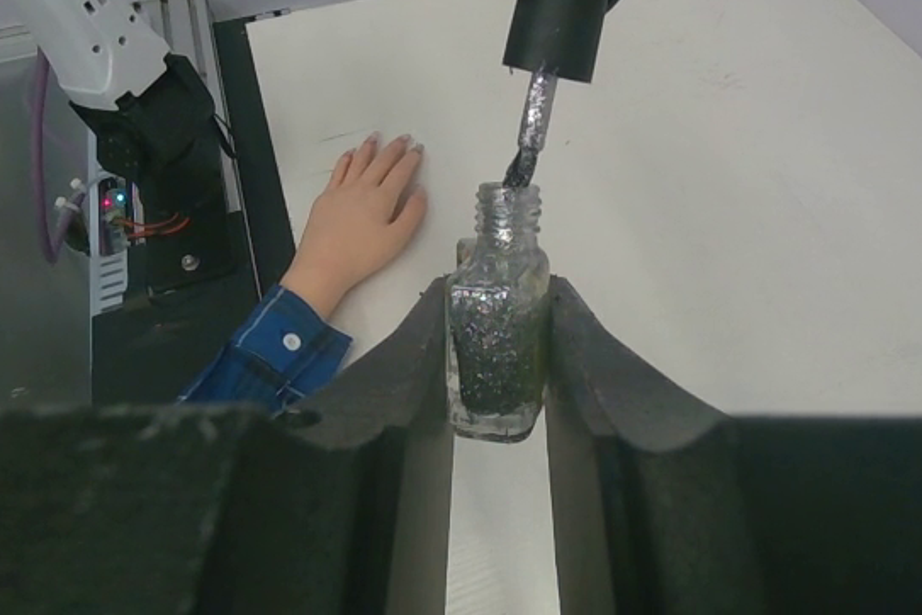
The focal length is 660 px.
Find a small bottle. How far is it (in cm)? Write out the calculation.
Location: (496, 294)
Edges: (498, 184), (498, 440)
Span in the image = 440 - 184 = 256 px
Real span ≈ 4.6 cm
Distance = focal length × real span / span in the image = 660 × 4.6 / 256 = 11.9 cm
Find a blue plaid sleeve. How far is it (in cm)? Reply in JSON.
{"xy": [286, 354], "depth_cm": 45.2}
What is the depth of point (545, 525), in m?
0.45
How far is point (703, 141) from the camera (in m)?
0.65
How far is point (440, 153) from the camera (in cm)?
63.4
